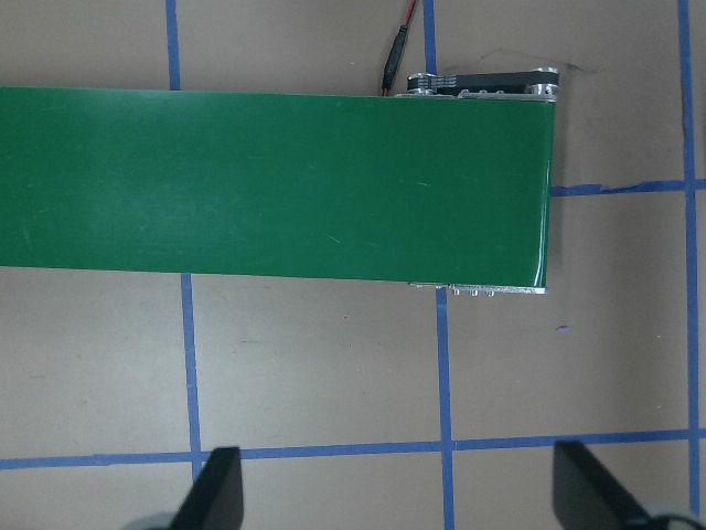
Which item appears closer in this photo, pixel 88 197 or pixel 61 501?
pixel 88 197

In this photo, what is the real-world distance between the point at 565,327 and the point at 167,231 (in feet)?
1.240

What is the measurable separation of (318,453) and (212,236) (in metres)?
0.239

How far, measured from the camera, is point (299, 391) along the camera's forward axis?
502mm

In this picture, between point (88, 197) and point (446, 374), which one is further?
point (446, 374)

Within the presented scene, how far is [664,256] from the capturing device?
1.611 feet

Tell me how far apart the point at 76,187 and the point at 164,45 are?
0.537 ft

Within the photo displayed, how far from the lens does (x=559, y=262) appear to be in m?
0.492

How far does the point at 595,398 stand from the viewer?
500mm

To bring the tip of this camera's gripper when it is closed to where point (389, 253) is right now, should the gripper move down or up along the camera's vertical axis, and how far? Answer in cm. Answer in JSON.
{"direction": "up", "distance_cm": 6.7}

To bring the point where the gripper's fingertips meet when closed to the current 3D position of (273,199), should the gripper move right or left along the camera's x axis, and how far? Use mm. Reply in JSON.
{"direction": "left", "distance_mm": 83}

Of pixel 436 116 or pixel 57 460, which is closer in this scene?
pixel 436 116

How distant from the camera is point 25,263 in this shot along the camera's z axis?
42.7 cm

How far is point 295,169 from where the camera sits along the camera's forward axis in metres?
0.424

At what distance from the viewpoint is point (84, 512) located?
511mm

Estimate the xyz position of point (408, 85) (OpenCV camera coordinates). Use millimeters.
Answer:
(43, -153, 443)

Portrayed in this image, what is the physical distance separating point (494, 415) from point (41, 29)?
57.6 cm

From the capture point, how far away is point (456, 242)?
1.404 ft

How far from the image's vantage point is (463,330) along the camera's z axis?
49.7 centimetres

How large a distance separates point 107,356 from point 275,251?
21.6cm

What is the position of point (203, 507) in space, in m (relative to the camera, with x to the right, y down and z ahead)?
(-0.035, 0.055, 0.113)

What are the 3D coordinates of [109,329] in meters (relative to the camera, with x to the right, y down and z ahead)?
(-0.245, 0.067, 0.499)

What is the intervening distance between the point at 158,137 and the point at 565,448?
1.287 ft

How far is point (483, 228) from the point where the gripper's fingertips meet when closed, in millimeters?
296

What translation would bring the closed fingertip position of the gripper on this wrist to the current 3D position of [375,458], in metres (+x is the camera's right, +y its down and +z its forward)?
(0.005, 0.135, 0.345)
